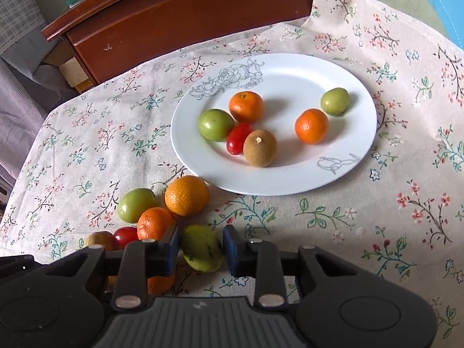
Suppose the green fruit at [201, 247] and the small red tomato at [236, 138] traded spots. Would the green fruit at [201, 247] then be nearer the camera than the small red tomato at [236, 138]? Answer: no
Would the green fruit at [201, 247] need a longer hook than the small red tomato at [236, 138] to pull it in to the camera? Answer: no
